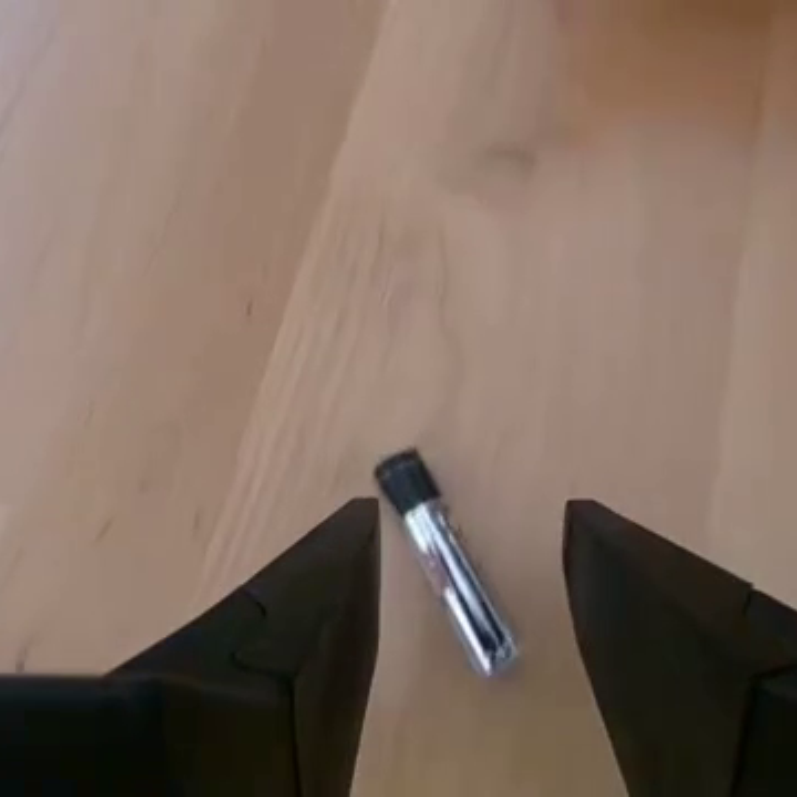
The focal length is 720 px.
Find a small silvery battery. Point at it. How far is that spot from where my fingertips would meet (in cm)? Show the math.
Where the fingertips would meet: at (486, 531), depth ≈ 11.0 cm
Small silvery battery: at (450, 563), depth ≈ 13.4 cm
Forward = object depth - fingertip depth = 13.4 - 11.0 = 2.4 cm
Right of the fingertips ≈ -0.4 cm
Down from the fingertips ≈ 1.0 cm
Distance = sqrt(forward^2 + right^2 + down^2) = sqrt(2.4^2 + (-0.4)^2 + 1.0^2) = 2.6 cm
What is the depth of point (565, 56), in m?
0.17
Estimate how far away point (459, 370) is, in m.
0.15
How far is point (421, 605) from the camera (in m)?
0.13
